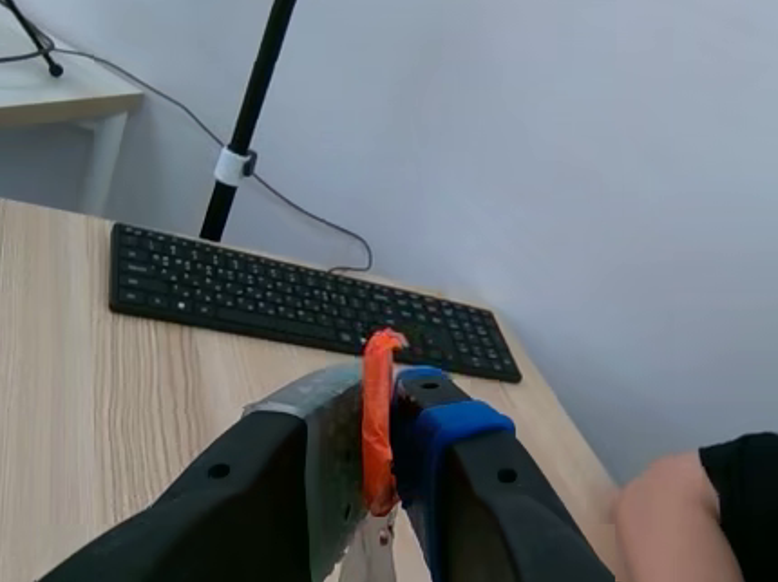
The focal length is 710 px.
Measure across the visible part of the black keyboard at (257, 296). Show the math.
Actual size ≈ 40.9 cm
Edges: (110, 266), (507, 349)
Size in pixels = √((507 − 110)² + (349 − 266)²) = 406 px
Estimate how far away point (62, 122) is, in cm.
90.0
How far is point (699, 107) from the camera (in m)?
0.725
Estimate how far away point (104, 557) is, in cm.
7.0
